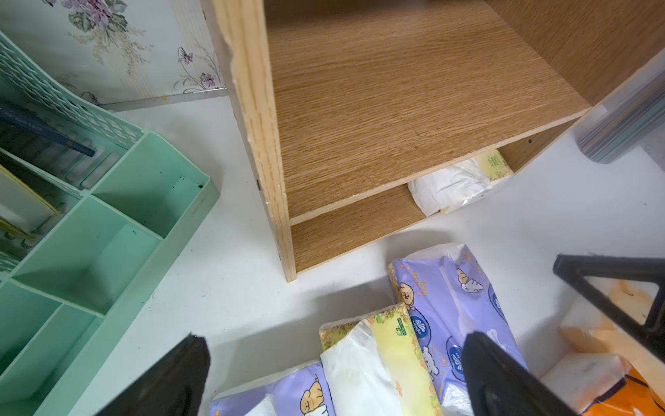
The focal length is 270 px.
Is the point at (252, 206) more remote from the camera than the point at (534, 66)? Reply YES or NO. YES
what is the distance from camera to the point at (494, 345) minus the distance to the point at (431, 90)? -15.2cm
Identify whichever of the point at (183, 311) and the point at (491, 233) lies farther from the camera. The point at (491, 233)
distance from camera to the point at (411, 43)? 26.1cm
